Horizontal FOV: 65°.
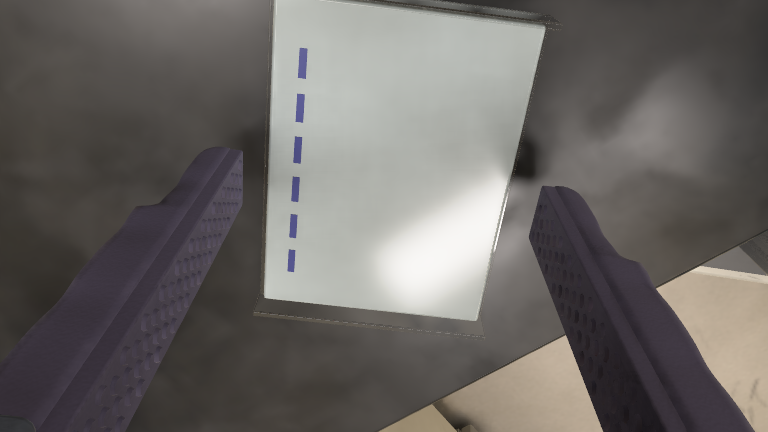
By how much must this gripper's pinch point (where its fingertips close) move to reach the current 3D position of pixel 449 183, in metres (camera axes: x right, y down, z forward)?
(0.018, -0.004, 0.010)

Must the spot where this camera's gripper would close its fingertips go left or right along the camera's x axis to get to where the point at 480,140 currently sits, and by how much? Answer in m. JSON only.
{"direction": "right", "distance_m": 0.026}

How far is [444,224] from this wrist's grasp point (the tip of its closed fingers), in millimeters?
25

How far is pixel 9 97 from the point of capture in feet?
0.578

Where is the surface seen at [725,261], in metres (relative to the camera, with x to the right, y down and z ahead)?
(0.526, 0.070, 0.935)

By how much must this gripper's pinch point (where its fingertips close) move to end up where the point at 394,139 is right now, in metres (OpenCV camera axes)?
(0.001, -0.016, 0.004)

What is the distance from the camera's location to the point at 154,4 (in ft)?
0.536

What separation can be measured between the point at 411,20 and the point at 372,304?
90 mm

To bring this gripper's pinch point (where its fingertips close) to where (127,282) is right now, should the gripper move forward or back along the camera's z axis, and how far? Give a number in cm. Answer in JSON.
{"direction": "back", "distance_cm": 6.5}

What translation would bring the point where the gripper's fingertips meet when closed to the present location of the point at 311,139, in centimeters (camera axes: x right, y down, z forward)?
(-2.2, -1.6, 0.5)

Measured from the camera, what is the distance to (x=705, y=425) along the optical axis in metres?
0.089

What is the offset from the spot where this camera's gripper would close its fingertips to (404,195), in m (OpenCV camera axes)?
(0.004, 0.000, 0.012)

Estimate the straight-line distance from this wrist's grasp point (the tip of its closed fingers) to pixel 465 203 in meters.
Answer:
0.026

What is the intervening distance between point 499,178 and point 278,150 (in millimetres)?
65

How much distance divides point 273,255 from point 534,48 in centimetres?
9.8

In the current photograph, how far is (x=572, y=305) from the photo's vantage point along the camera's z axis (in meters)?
0.132

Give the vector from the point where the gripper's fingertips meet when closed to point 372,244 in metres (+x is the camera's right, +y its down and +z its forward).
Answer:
(-0.005, 0.015, 0.020)

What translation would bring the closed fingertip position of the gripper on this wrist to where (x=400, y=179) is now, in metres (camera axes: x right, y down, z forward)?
(0.003, -0.005, 0.010)

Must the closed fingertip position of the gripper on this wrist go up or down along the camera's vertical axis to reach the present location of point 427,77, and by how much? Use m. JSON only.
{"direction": "up", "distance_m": 0.032}

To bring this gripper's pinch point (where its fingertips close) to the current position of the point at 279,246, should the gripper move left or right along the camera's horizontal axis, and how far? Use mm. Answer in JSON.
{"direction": "left", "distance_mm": 34}
